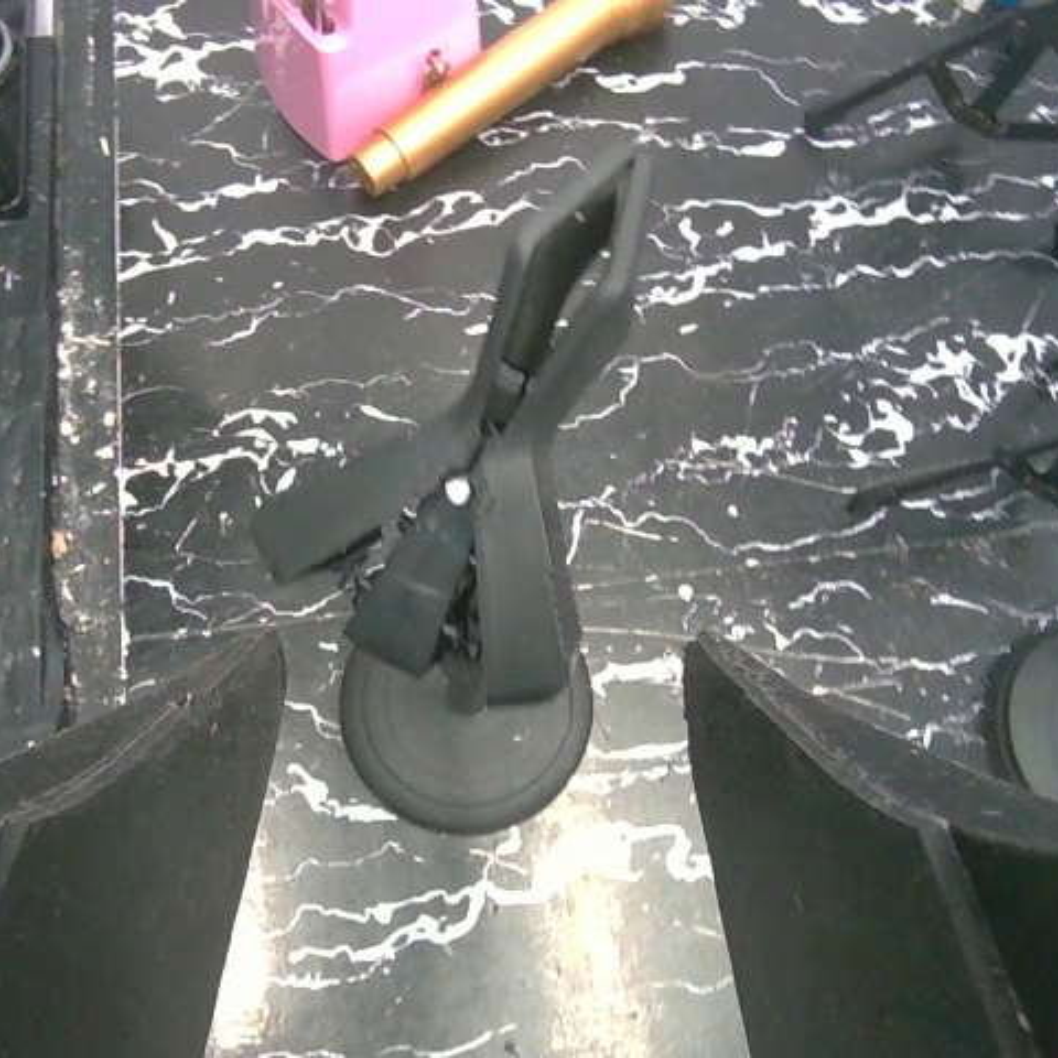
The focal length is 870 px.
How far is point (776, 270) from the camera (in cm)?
46.7
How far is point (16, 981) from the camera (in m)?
0.07
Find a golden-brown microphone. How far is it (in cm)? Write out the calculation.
Pixel: (558, 38)
Edges: (489, 49), (523, 103)
Apparent span = sqrt((523 - 489)^2 + (103 - 49)^2) = 64 px
Real span: about 3.3 cm
Depth = focal length * real span / apparent span = 870 * 3.3 / 64 = 44.9 cm
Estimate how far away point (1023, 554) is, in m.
0.42
